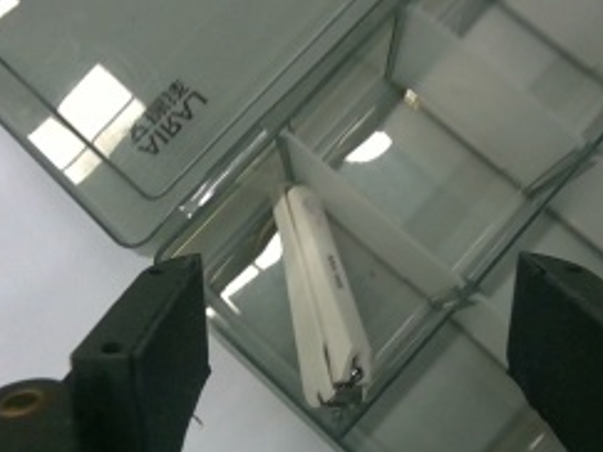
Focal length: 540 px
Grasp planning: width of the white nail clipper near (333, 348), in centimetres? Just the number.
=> 1.6
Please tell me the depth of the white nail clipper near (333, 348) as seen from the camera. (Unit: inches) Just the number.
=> 5.4
